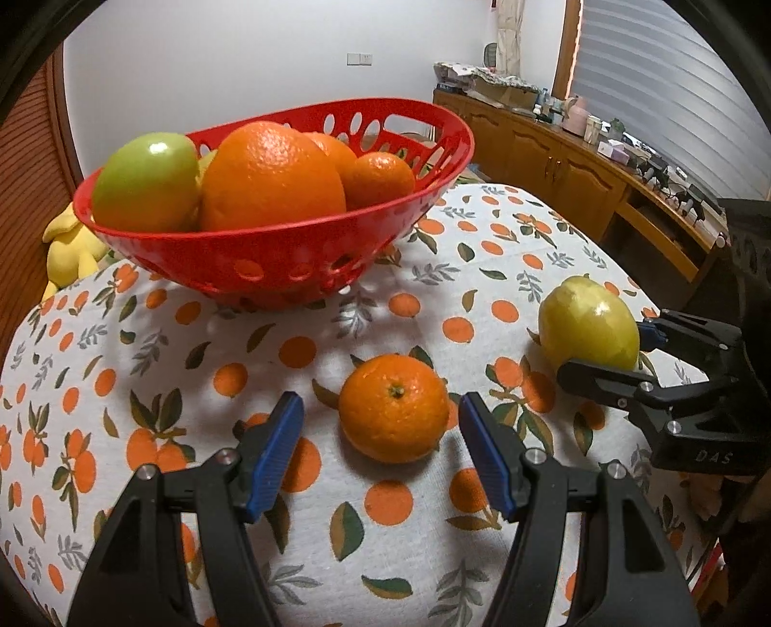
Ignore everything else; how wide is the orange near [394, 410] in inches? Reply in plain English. 1.7 inches wide.
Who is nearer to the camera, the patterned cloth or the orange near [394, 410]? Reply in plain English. Looks like the orange.
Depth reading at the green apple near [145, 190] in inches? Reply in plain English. Maybe 3.1 inches.
